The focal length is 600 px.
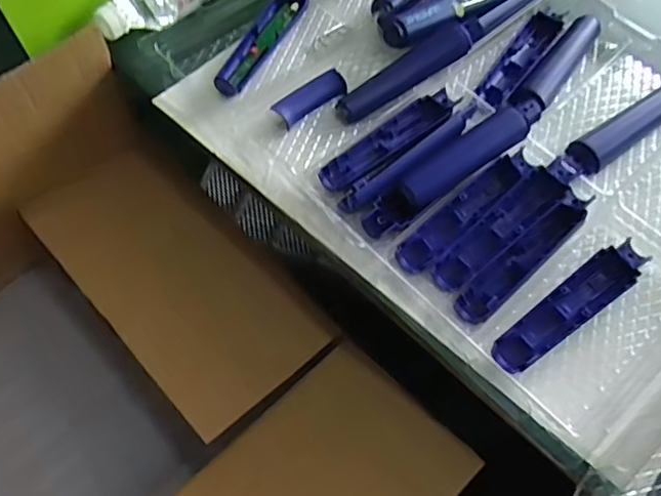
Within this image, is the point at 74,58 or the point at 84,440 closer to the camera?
the point at 74,58

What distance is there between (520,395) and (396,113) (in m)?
0.29

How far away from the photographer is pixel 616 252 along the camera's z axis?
0.51m

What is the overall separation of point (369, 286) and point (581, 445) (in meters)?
0.20

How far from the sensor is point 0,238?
85.6 centimetres

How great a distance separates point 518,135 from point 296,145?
20.7cm

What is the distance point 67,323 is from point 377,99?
0.44 meters

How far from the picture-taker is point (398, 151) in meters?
0.56

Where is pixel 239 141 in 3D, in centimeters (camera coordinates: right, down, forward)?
(-8.9, -10.3, 57.6)

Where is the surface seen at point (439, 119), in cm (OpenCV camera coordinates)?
(10.5, -12.5, 58.2)

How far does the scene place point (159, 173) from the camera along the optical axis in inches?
28.57

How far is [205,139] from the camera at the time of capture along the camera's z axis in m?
0.58

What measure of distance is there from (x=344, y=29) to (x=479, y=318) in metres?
0.36

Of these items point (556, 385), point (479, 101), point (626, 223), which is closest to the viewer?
point (556, 385)

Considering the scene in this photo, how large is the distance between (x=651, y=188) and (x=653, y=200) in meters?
0.01

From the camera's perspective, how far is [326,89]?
0.61 meters

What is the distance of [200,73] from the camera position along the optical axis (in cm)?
61.3

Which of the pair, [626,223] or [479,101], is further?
[479,101]

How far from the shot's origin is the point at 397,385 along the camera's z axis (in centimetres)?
58.4

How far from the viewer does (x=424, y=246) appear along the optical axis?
0.52m

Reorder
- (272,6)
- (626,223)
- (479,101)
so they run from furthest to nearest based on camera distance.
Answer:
(272,6) > (479,101) > (626,223)

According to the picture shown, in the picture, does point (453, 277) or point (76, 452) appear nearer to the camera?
point (453, 277)

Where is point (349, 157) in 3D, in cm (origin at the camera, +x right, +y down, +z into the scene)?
(1.8, -8.5, 55.9)
